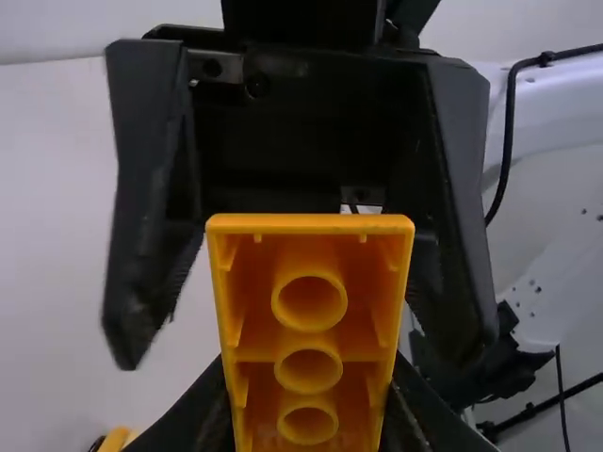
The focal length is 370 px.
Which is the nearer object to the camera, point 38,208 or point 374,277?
point 374,277

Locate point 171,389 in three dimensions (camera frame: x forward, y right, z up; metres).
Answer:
(0.320, -0.122, -0.140)

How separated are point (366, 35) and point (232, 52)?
46mm

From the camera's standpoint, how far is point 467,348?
71mm

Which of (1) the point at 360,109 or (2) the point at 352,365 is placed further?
(1) the point at 360,109

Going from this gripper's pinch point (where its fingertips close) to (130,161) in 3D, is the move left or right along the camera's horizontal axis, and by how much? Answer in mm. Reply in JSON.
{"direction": "left", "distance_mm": 38}

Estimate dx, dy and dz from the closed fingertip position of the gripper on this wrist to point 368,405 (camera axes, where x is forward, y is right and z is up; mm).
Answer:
(-14, 13, -4)

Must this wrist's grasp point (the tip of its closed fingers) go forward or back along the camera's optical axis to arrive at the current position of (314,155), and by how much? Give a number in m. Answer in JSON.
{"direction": "forward", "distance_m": 0.035}

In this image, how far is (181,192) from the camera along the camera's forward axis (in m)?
0.109

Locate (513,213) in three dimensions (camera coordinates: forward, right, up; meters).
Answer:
(0.858, 0.480, 0.038)

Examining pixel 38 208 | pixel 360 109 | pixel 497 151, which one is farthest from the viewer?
pixel 38 208

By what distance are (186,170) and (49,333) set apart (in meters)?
0.268

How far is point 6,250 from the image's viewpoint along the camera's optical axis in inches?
12.24

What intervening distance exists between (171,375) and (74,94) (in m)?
0.432

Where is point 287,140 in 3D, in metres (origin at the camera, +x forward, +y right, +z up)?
(0.126, -0.007, 0.030)

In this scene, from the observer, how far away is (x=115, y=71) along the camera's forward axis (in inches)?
3.55

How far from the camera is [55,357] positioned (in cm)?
28.0

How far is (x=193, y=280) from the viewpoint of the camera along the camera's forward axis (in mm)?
424

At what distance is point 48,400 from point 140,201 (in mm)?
272

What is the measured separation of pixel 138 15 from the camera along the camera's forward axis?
699 millimetres

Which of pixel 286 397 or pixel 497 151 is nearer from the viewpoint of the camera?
pixel 286 397

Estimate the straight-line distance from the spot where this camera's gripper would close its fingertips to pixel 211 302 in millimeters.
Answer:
346

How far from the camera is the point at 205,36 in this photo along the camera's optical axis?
11.9cm

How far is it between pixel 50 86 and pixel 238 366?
1.944 feet

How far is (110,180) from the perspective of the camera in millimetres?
449

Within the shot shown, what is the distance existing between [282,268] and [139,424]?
0.293 m

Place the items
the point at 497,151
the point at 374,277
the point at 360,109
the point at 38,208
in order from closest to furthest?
the point at 374,277 → the point at 360,109 → the point at 497,151 → the point at 38,208
